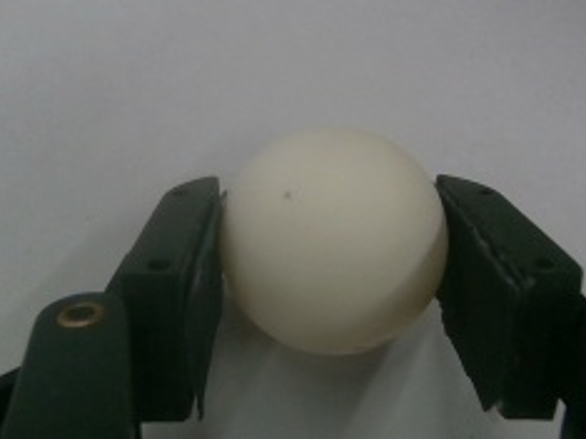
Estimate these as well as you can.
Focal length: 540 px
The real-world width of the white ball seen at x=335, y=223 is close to 0.035 m.
